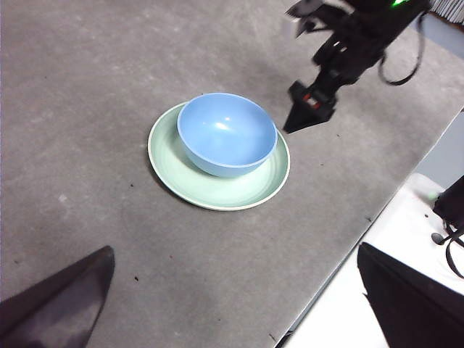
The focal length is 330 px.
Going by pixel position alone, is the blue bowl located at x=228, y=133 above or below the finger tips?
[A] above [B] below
A
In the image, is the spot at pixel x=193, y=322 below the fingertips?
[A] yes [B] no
A
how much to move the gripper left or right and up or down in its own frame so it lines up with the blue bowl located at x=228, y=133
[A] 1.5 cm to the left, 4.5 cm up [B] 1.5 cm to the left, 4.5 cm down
B
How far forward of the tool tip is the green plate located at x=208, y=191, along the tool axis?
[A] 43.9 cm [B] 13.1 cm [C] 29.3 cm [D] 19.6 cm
C
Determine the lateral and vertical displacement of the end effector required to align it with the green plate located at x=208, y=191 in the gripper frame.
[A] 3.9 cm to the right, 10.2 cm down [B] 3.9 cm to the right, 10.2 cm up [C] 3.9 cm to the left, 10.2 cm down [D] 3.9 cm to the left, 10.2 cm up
C
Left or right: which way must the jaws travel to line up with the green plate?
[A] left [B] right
A
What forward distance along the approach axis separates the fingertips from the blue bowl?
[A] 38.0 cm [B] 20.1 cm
A
